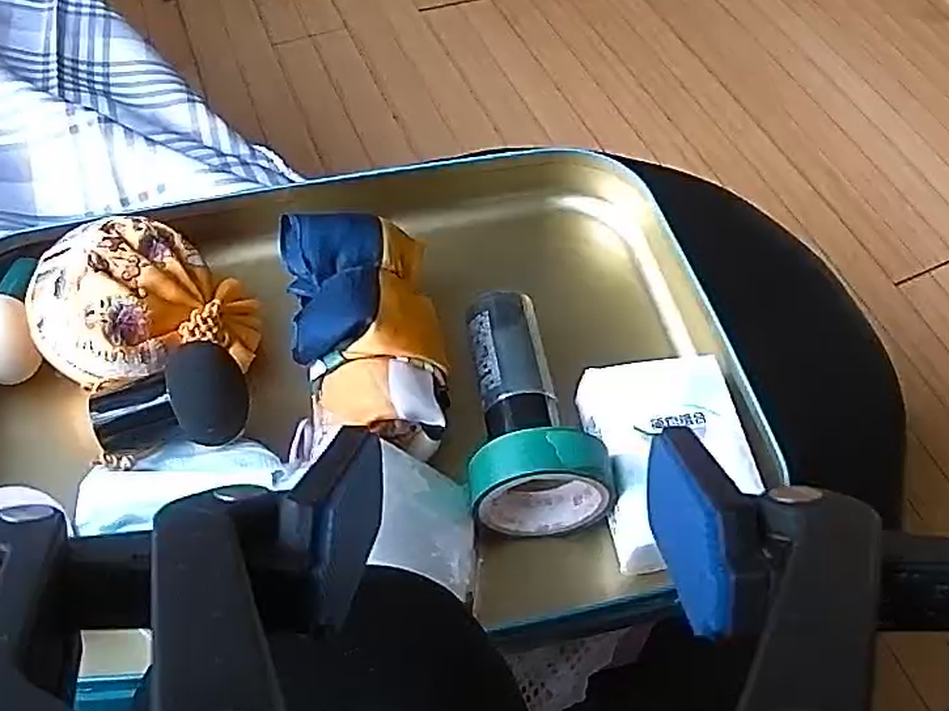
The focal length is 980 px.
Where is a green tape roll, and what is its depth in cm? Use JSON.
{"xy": [545, 481], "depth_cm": 31.6}
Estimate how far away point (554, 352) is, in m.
0.390
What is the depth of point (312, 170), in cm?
100.3
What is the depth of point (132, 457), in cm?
31.7
